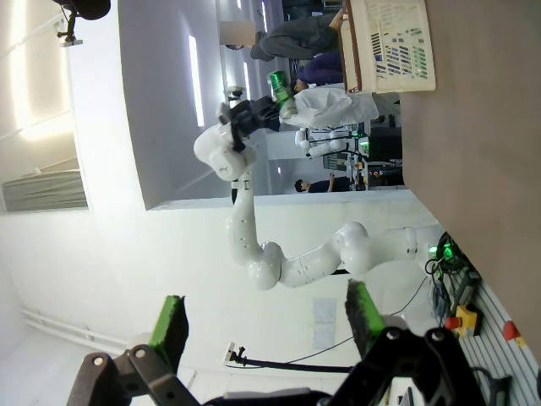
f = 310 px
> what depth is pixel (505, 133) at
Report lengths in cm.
Looks like 36.8 centimetres.
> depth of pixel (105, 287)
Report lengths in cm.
Roughly 264.3 centimetres.
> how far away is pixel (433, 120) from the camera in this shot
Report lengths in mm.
Close to 702 millimetres.
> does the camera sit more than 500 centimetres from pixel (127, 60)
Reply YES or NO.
NO
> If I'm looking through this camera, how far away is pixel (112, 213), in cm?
I'd say 231.6 centimetres.
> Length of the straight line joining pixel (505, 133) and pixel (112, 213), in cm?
My estimate is 259.2 centimetres.
